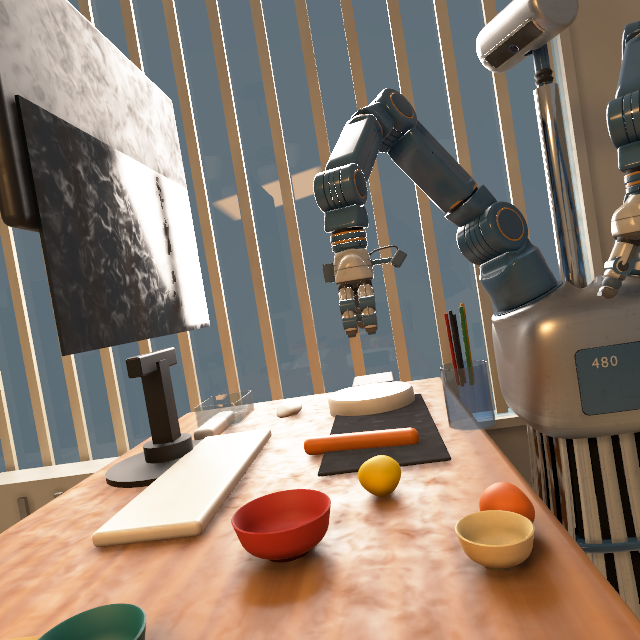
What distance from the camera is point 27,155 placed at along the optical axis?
2.356 ft

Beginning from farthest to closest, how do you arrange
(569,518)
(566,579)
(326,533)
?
(569,518)
(326,533)
(566,579)

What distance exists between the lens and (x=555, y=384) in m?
0.97

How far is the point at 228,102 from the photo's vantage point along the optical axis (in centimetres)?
168.7

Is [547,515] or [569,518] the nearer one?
[547,515]

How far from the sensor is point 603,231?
1.62 meters

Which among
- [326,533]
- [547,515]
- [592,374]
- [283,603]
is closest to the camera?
[283,603]

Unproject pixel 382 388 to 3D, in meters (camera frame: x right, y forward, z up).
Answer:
(0.156, 1.250, -0.171)

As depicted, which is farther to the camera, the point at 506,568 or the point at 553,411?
the point at 553,411

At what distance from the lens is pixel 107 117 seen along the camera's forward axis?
98.6 cm

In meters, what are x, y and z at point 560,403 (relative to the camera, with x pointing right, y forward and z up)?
(0.468, 0.973, -0.163)

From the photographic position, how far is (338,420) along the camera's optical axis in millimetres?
1166

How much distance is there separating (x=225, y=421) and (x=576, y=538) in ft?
2.73

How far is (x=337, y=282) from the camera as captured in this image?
2.583 ft

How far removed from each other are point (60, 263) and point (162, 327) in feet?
1.11

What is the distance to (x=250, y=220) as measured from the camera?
1.70 meters

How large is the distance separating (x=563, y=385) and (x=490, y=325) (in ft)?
2.23

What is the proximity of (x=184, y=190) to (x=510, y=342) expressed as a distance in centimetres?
90.8

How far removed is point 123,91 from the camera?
107.8cm

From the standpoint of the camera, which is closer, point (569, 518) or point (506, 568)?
point (506, 568)

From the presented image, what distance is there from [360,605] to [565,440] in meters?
0.73

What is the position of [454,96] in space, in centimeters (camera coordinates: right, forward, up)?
(43.3, 160.9, 72.0)

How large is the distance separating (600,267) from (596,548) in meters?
0.93
